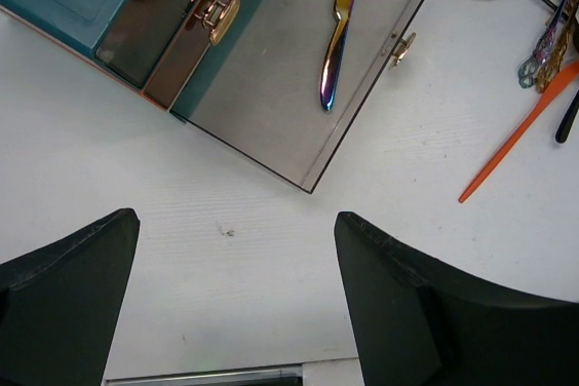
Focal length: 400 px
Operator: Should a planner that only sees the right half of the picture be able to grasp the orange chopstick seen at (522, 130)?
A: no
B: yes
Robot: B: yes
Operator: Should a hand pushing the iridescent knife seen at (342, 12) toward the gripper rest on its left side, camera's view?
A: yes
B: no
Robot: B: no
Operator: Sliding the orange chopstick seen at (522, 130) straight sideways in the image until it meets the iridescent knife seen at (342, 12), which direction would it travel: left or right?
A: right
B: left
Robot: B: left
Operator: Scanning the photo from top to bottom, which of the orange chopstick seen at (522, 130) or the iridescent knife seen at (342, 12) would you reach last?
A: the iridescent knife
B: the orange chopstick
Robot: B: the orange chopstick
